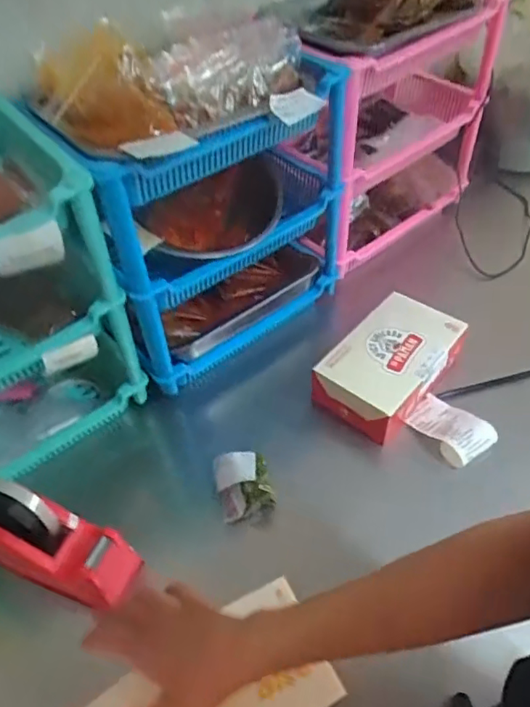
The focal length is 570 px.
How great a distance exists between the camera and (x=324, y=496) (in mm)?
905

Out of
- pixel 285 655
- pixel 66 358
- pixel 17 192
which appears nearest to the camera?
pixel 285 655

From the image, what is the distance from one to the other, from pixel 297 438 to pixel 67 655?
1.338 feet

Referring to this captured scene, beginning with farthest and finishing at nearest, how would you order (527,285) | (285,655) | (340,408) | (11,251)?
(527,285) > (340,408) > (11,251) > (285,655)

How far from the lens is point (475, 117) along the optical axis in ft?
2.597

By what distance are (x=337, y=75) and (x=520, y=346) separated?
84.3cm

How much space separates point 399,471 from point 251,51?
0.610 metres

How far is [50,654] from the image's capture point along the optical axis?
0.656m

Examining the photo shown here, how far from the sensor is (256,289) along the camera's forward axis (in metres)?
0.793

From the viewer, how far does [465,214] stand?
0.931m

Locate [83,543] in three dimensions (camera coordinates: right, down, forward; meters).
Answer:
(-0.176, 0.184, 0.549)

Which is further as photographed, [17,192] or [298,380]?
[298,380]

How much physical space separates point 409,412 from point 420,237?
36.7 centimetres

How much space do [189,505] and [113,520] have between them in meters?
0.123

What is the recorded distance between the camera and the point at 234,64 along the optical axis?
574 millimetres

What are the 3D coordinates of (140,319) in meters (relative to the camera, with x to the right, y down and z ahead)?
(-0.135, -0.037, 0.615)

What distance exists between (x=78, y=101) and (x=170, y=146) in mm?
92

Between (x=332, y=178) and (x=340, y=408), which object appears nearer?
(x=340, y=408)

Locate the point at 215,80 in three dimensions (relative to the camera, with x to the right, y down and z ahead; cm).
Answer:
(-4.9, -27.0, 55.9)

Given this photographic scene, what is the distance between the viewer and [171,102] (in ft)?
1.757

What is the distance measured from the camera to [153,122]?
20.38 inches

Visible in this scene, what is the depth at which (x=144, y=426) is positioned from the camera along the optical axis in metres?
0.748

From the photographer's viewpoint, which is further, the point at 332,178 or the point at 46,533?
the point at 332,178
